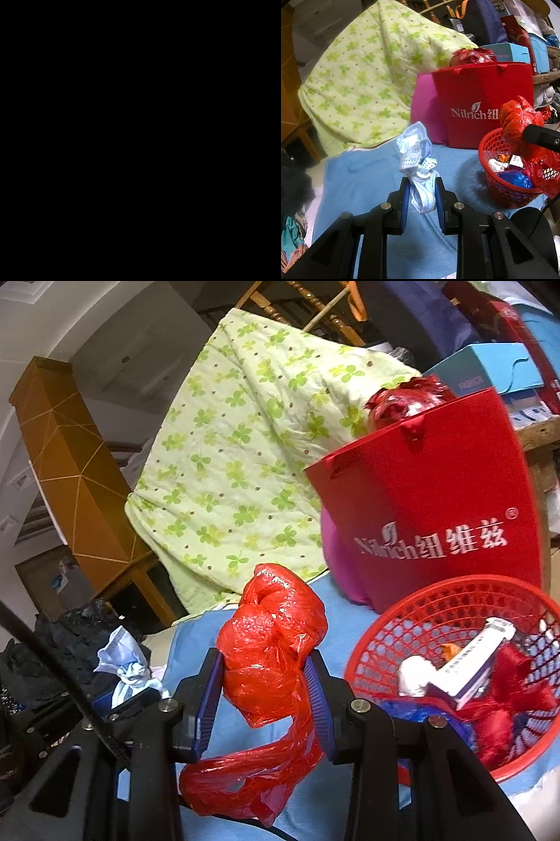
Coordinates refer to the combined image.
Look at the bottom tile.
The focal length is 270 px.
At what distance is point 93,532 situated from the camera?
1.135 meters

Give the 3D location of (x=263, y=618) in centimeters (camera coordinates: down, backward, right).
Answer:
(2.8, -12.4, -0.8)

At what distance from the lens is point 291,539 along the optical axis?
1.118 metres

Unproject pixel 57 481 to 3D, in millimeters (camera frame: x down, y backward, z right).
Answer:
(-492, -1053, -1253)

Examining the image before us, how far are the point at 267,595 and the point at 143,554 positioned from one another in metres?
1.319

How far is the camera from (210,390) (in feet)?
3.549

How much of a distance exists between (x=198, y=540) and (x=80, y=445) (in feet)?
3.176

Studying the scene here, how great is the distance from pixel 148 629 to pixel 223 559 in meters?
0.596

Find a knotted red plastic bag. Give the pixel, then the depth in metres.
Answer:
[271, 625], 0.122 metres

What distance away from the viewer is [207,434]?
1143 mm

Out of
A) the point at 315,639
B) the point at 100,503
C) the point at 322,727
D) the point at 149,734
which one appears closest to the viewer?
the point at 149,734

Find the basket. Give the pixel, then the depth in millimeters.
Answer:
[420, 625], 286 millimeters

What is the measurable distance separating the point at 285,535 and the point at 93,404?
2.778 metres

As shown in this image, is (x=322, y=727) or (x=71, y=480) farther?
(x=71, y=480)

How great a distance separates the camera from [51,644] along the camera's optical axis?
2.422 ft

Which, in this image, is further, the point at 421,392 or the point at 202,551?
the point at 202,551

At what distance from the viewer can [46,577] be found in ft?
10.438

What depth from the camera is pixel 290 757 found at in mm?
111

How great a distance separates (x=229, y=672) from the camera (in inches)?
4.37
